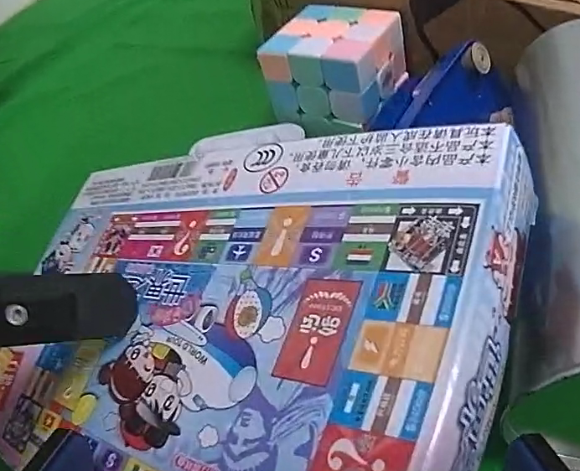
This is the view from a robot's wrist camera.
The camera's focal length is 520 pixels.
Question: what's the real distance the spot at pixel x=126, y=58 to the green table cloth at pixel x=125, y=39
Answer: ~0.049 metres

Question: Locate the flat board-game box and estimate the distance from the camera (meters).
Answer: x=275, y=357, 0.114 metres

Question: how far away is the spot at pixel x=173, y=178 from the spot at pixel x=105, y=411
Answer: ~0.082 metres

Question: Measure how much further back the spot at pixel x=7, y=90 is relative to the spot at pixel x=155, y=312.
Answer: ~0.321 metres

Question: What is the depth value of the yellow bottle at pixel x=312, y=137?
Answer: not in view

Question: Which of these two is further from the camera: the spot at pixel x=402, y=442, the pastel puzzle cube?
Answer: the pastel puzzle cube

